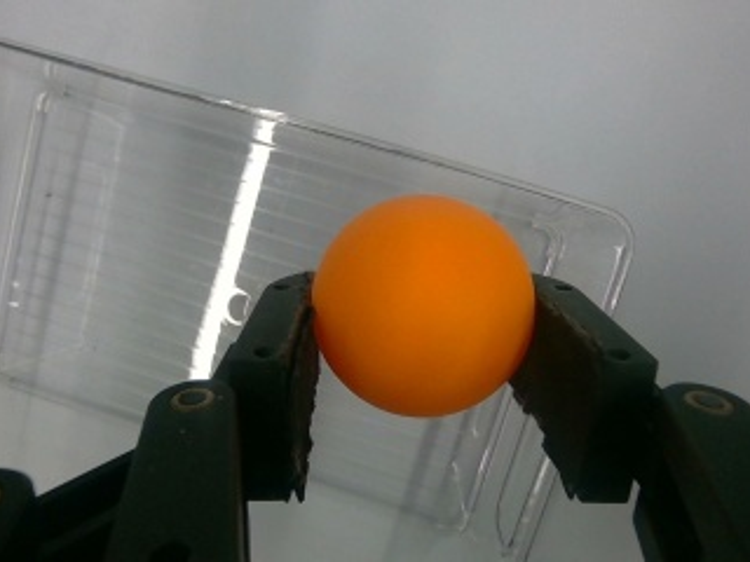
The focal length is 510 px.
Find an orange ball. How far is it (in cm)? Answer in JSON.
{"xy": [423, 277], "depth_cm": 7.3}
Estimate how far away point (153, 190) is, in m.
0.24
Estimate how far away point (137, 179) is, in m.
0.24
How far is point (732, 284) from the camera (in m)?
0.22
